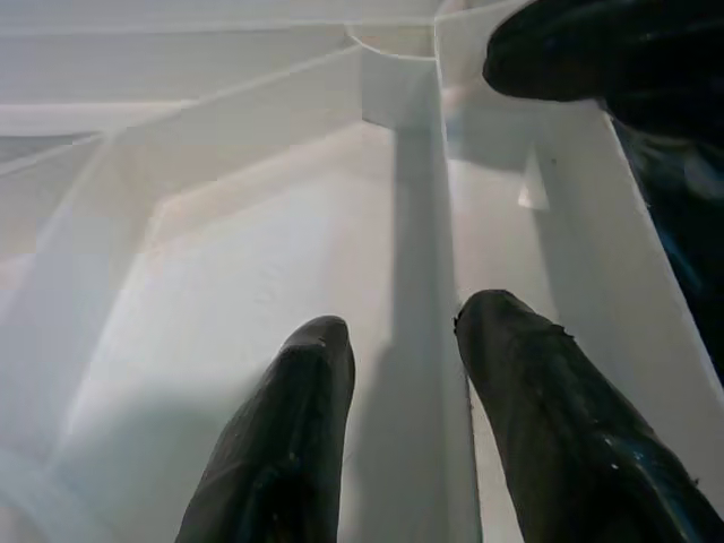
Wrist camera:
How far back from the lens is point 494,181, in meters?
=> It's roughly 0.166 meters from the lens.
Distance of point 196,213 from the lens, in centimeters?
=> 16.9 centimeters or so.
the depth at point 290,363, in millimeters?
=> Roughly 73 millimeters from the viewpoint.
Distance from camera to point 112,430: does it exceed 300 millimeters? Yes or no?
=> no
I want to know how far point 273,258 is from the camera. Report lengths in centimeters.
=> Its depth is about 15.7 centimeters.
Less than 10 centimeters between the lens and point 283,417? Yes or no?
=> yes
